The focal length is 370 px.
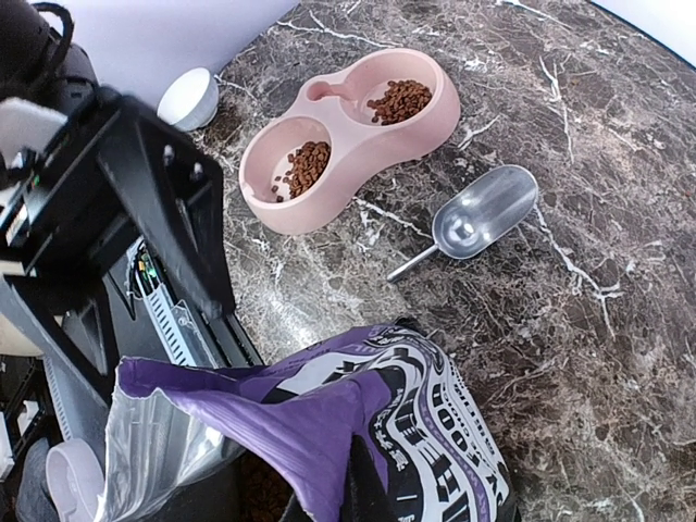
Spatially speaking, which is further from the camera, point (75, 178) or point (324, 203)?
point (324, 203)

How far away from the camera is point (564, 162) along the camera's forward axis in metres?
0.356

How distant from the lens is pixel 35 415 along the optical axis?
0.590 metres

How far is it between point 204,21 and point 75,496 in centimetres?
92.3

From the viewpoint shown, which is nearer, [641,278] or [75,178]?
[75,178]

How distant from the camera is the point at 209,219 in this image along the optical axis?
151mm

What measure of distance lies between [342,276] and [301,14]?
51.7 centimetres

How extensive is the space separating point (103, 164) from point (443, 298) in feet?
1.086

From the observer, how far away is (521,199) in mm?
333

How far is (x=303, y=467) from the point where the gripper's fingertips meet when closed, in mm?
33

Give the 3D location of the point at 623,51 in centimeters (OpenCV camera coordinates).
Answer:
(39.5, -29.1, 35.1)

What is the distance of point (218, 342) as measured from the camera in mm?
463

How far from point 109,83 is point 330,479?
752 mm

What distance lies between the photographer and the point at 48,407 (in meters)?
0.586

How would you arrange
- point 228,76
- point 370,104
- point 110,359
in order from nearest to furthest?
point 110,359 < point 370,104 < point 228,76

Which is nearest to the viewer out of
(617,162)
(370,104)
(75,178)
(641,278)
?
(75,178)

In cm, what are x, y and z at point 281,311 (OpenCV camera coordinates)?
(-6.8, 5.9, 44.0)

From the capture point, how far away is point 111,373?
0.139 metres

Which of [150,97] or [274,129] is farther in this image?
[150,97]

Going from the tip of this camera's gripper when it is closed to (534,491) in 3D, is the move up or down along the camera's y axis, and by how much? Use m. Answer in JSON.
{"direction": "down", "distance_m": 0.172}

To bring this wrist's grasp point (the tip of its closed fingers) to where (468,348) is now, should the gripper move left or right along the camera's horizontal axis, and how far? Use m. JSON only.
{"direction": "right", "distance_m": 0.129}

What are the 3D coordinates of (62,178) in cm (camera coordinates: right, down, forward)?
(-10.6, -3.2, 11.5)

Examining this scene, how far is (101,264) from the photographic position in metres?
0.169

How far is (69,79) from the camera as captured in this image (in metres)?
0.138

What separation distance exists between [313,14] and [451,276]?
0.538m

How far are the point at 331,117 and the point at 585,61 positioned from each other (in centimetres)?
35.6

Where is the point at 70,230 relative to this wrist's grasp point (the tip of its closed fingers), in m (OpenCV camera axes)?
(-0.121, -0.066, 0.044)
